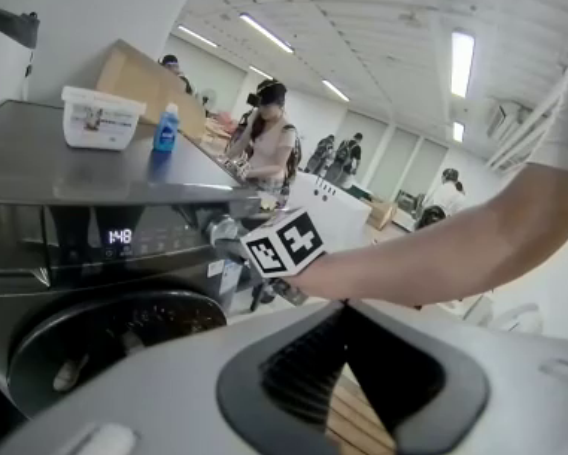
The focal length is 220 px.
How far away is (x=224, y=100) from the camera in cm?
530.7

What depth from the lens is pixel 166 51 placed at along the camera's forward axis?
15.539 ft

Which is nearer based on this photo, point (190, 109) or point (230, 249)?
point (230, 249)

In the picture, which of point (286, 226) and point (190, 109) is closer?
point (286, 226)

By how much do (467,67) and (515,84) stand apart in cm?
86.0

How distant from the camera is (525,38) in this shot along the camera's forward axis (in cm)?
74.2

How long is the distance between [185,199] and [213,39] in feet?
21.318

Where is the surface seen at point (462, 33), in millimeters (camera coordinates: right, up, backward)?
(1285, 1459, -957)

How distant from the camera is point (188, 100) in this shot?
3.429 feet

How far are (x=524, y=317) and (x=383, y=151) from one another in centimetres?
410.8

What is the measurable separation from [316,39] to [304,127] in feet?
6.857

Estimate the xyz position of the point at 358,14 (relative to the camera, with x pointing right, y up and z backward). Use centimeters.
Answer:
(75.8, 253.1, -185.7)

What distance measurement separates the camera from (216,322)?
0.526 meters

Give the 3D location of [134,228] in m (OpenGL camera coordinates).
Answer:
(-0.222, -0.007, -0.322)

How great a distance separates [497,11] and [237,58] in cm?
557.1

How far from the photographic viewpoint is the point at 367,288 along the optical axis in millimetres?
268

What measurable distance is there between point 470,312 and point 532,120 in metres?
2.183

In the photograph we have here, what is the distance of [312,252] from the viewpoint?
0.948 ft

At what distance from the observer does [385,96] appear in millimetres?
3939

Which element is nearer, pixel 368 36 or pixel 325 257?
pixel 325 257

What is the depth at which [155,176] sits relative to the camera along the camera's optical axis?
0.401 m

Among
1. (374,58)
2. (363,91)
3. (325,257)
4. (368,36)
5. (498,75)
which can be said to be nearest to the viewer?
(325,257)

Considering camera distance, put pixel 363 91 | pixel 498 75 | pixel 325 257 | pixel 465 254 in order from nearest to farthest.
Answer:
pixel 465 254 < pixel 325 257 < pixel 498 75 < pixel 363 91
